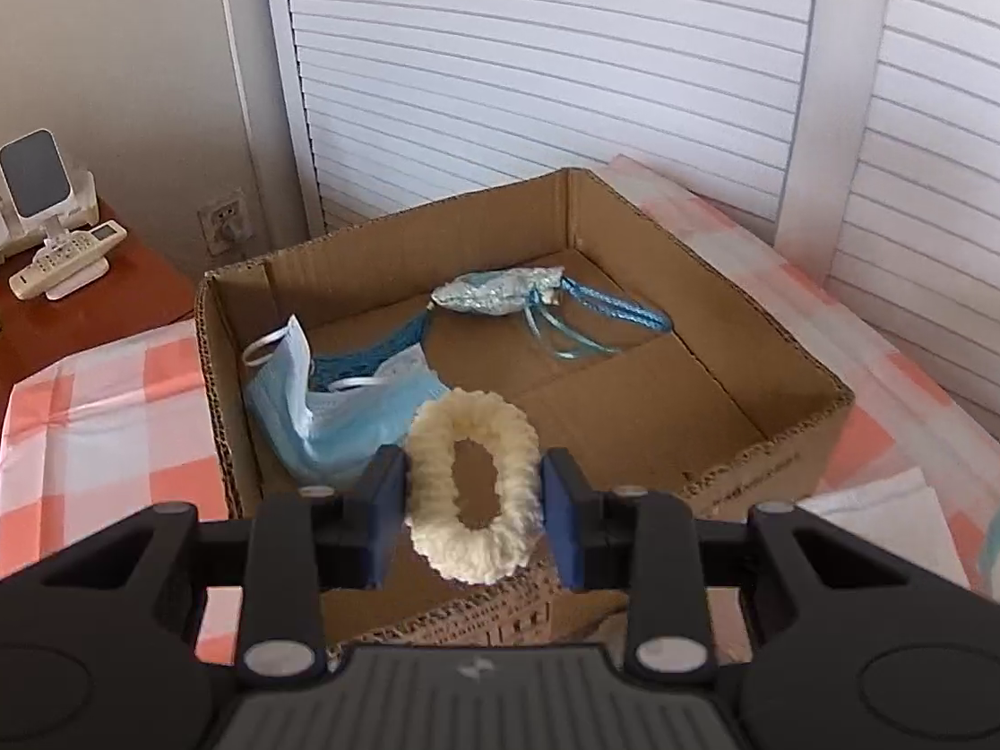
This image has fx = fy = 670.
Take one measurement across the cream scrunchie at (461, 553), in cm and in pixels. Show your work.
Physical size ≈ 4.1 cm
Edge pixels: (470, 391), (475, 584)
Size in the image = √((475 − 470)² + (584 − 391)²) = 193 px
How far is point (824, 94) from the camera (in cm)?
40.9
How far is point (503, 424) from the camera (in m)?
0.138
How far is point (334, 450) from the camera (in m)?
0.279
